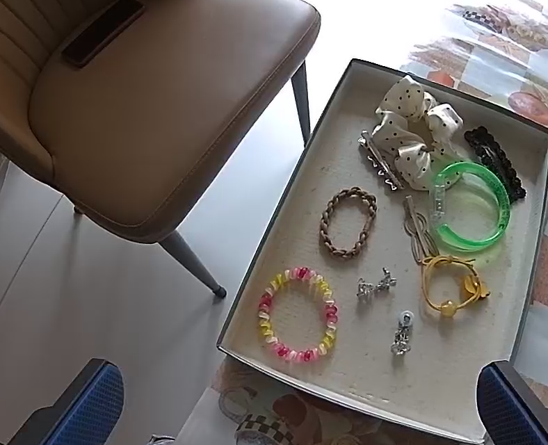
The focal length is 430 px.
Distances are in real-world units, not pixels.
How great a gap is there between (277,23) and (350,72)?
0.313 meters

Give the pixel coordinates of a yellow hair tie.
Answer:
[452,288]

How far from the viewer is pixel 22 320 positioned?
0.962m

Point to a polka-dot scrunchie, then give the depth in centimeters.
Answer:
(410, 130), 37.2 centimeters

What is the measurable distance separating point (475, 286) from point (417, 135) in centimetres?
14.1

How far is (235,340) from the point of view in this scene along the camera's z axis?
32.2 cm

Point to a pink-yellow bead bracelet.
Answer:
(299, 316)

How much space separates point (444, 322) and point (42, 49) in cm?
79.4

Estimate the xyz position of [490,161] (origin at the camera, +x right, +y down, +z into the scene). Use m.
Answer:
(0.198, -0.058, 0.356)

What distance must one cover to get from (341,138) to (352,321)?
6.64 inches

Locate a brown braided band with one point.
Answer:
(349, 224)

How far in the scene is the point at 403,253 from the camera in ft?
1.121

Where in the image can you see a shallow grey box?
[539, 210]

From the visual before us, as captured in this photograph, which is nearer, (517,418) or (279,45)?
(517,418)

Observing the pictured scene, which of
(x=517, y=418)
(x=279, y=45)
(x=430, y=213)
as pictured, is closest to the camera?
(x=517, y=418)

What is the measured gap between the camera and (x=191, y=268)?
75.9 cm

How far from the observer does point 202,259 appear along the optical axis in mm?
978

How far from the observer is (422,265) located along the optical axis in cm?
33.6

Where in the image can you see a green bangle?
[474, 206]

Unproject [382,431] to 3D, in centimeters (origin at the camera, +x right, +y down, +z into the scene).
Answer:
(8.1, 15.9, 29.2)

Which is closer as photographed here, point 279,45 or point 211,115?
point 211,115

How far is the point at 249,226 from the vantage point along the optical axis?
0.996m

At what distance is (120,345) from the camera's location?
0.916 meters
